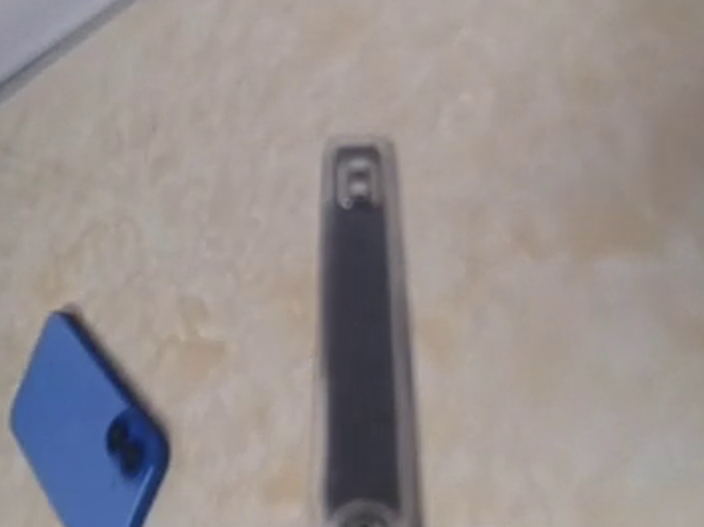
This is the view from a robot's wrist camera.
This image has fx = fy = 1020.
Question: I'd like to know the distance between the point at (287, 153) and the point at (432, 187). [centimeters] Round it. Answer in a sentence.
Answer: The distance separating the point at (287, 153) and the point at (432, 187) is roughly 9 cm.

Question: Hey, which is nearer the camera, the point at (676, 87) or the point at (432, 187)? Answer in a sentence.
Answer: Checking the point at (676, 87) against the point at (432, 187), the one with less depth is the point at (676, 87).

Question: Is the point at (378, 109) more in the foreground than the point at (27, 315)?
Answer: yes

Question: Tell me how far into the scene the point at (89, 337) sits, measured from the camera. [centimeters] Round it. Answer in a sentence.
Answer: Measured from the camera, the point at (89, 337) is 50 cm away.

Question: In terms of depth, which comes first from the camera: the point at (287, 153) or the point at (13, 467)? Answer in a sentence.
Answer: Of the point at (287, 153) and the point at (13, 467), the camera is closer to the point at (287, 153).

Question: Please estimate how far the point at (676, 87) lies from the point at (13, 467). [centimeters] Round it. Answer in a sentence.
Answer: The point at (676, 87) and the point at (13, 467) sit about 40 cm from each other.

Question: What's the length of the vector from the point at (89, 337) to the point at (27, 315) (centimeters)? Round it. Answer in a sentence.
Answer: A straight line from the point at (89, 337) to the point at (27, 315) would be 9 cm long.

